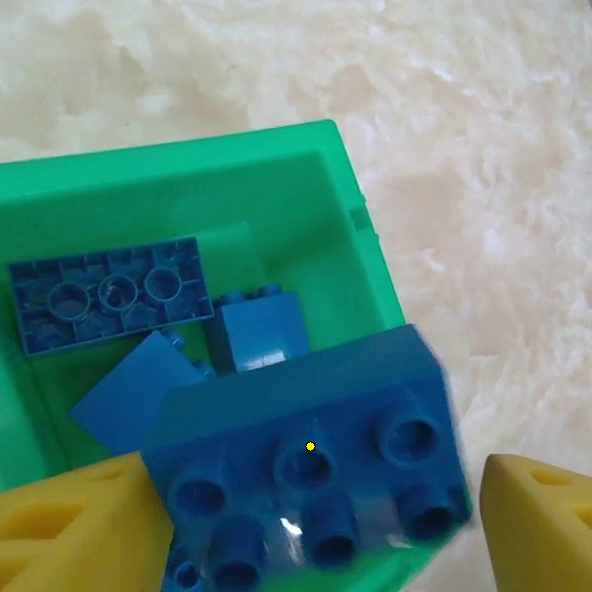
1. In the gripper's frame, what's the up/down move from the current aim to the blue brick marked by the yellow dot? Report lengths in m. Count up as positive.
0.020
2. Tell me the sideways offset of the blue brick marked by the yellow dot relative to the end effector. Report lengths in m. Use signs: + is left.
0.003
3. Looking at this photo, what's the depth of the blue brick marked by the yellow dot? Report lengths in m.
0.073
